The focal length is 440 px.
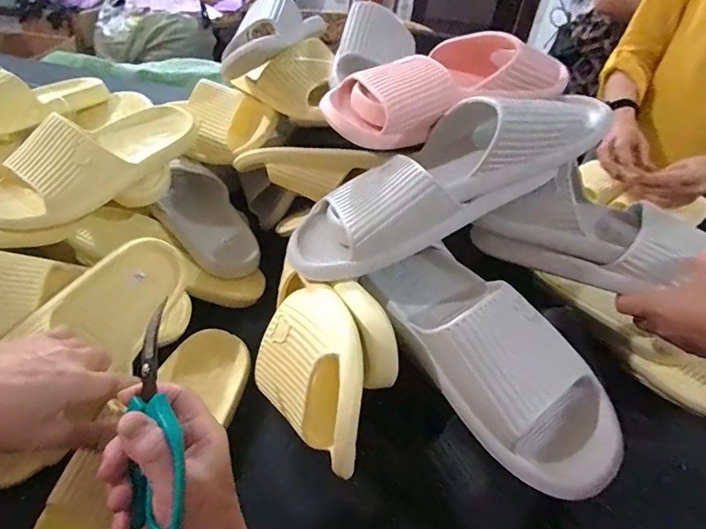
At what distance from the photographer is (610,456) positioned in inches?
13.19

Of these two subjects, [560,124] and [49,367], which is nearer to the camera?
[49,367]

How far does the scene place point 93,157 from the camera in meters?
0.453

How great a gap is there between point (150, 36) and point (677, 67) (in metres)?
2.500

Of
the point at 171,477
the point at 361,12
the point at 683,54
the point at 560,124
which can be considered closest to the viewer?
the point at 171,477

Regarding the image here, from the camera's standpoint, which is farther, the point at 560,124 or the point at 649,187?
the point at 649,187

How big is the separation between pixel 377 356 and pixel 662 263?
286 millimetres

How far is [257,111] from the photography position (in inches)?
24.08

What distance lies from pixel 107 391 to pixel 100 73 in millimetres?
1753

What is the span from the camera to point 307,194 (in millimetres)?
590

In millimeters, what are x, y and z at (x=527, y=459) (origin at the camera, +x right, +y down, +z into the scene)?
(122, 138, 332)

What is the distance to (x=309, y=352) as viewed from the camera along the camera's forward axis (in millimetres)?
332

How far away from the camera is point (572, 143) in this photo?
1.387 ft

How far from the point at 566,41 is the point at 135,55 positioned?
2.180m

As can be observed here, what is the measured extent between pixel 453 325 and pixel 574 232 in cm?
19.9

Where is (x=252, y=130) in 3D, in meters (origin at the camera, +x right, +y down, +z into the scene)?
(-0.146, -0.191, 0.619)

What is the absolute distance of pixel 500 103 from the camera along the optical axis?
1.289ft

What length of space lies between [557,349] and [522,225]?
162 mm

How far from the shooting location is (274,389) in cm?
36.9

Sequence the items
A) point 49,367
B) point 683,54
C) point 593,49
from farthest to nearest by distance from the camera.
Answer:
point 593,49
point 683,54
point 49,367

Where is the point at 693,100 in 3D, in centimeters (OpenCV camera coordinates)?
(64.1, -31.3, 89.3)

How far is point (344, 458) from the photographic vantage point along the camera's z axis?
12.34 inches
